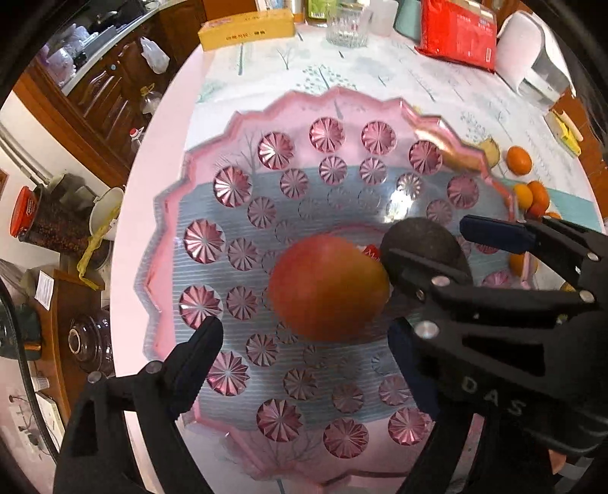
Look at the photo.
[request] closer to camera: the surface at (x=151, y=317) or the surface at (x=195, y=139)?
[reply] the surface at (x=151, y=317)
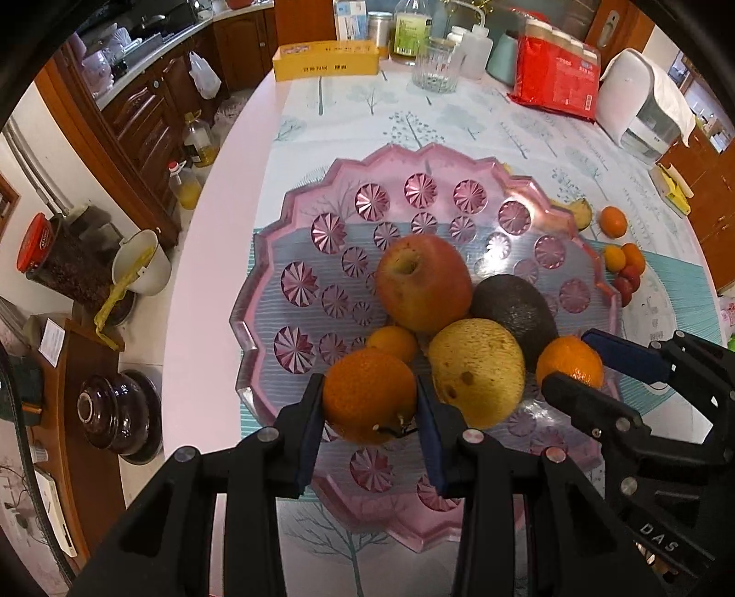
[request] closer to camera: the surface at (x=341, y=321) or the surface at (x=220, y=490)?
[reply] the surface at (x=220, y=490)
